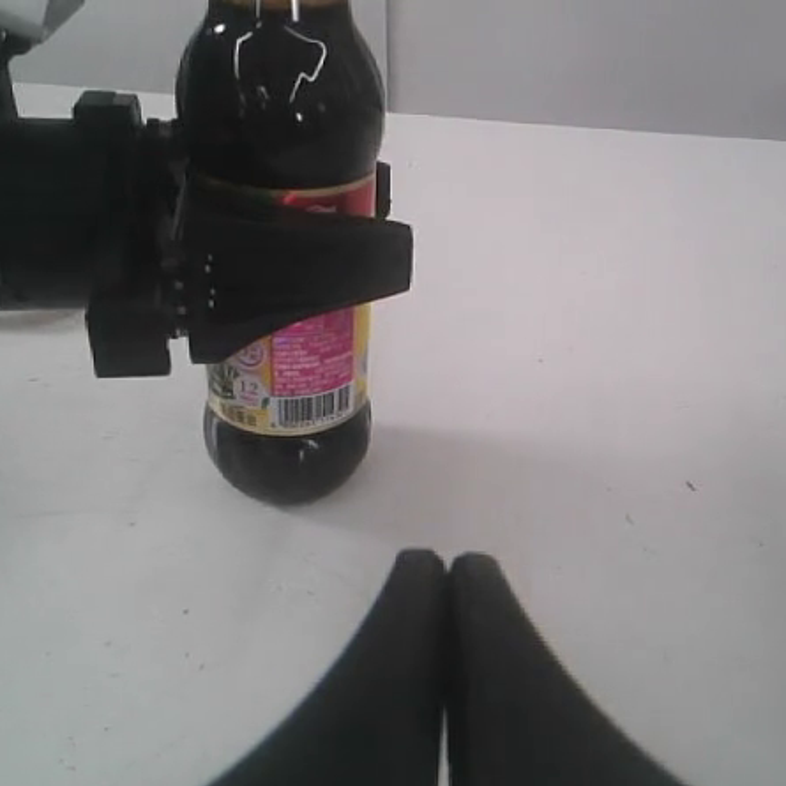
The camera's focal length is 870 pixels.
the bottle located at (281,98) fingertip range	7 in
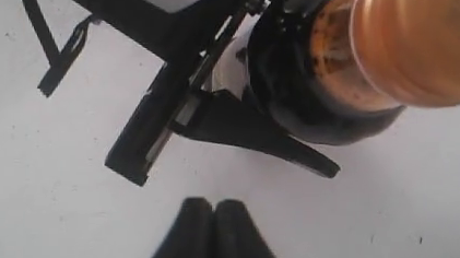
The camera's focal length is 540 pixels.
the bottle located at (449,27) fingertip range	3 in
